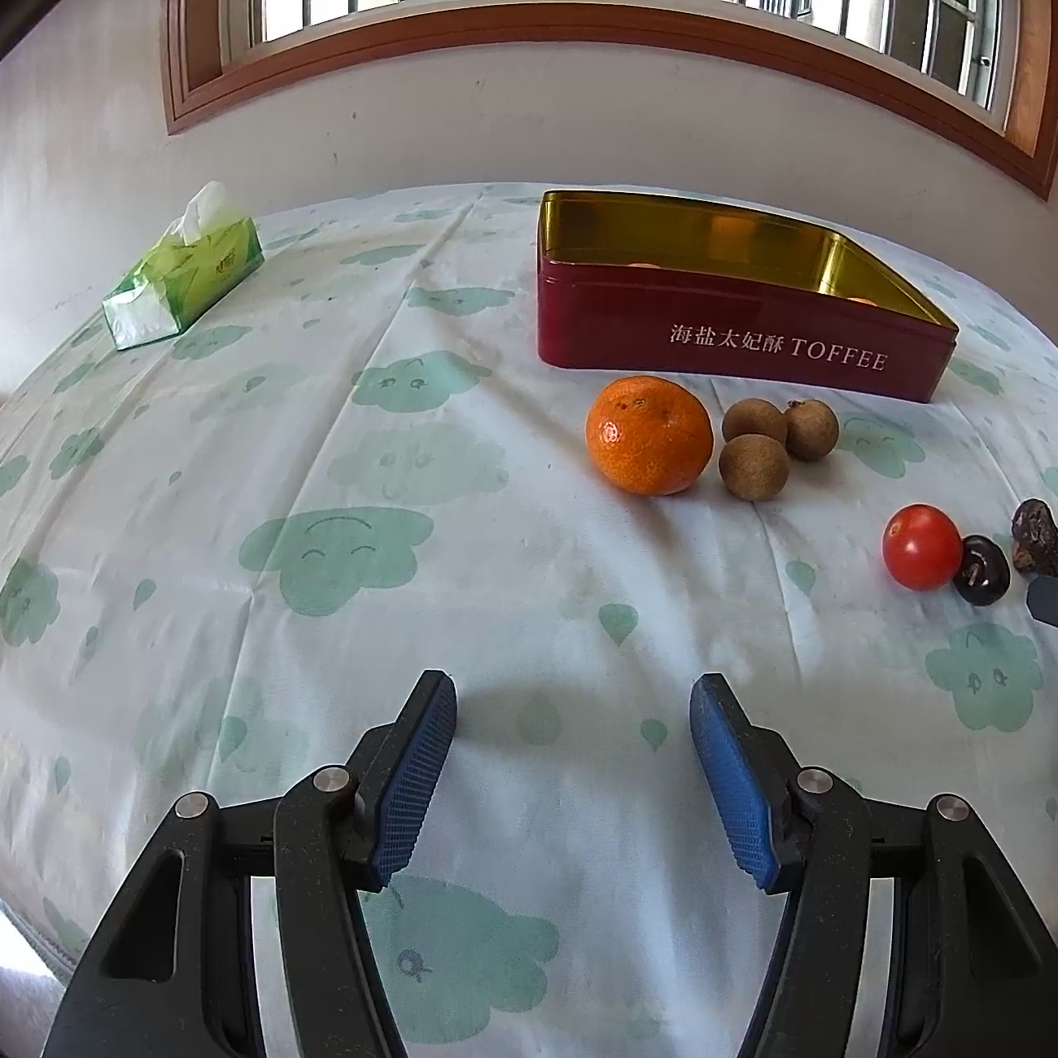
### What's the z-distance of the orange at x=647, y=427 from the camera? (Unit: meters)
Roughly 0.149 m.

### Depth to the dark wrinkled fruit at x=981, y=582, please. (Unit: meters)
Roughly 0.136 m.

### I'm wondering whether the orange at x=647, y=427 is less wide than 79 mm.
Yes.

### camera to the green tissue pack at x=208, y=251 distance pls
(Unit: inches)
Roughly 10.6 in.

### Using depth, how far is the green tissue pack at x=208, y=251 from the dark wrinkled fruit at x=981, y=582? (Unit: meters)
Roughly 0.525 m.

